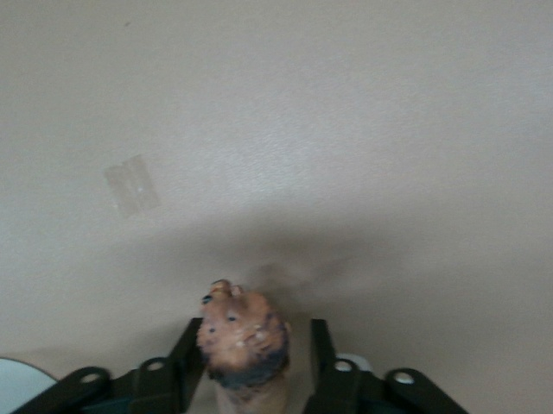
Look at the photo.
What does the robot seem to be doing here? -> It seems to be gripping, or about to grip, a small lumpy object between its two black jaws.
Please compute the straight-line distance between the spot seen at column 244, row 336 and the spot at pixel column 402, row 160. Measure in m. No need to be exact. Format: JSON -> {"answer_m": 0.12}
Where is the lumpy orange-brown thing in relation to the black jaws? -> Between the two jaws
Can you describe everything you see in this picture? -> A lumpy orange-brown object with dark spots and a dark band sits between two black gripper jaws at the bottom of the view. Behind it is a plain, pale surface with soft shadows and a small translucent patch that looks like tape. Part of a pale, rounded shape shows in the bottom left corner.
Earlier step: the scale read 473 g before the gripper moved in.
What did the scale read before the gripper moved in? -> 473 g
